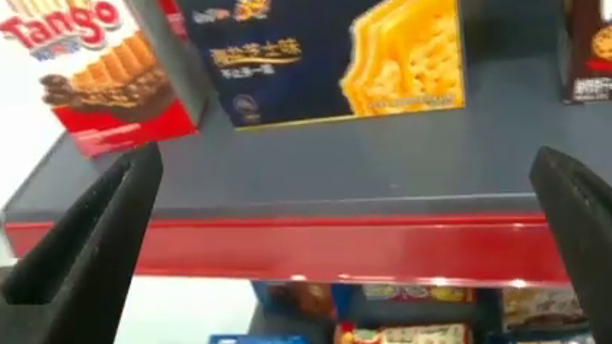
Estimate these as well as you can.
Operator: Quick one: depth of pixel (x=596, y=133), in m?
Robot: 0.252 m
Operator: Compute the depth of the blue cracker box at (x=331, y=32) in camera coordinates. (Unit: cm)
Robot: 27.9 cm
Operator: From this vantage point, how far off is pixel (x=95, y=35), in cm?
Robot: 31.0 cm
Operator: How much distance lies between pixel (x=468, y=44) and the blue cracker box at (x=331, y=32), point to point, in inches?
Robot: 4.6 in
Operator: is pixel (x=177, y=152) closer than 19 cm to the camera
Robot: nope
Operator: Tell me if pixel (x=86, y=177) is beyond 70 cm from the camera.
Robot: nope
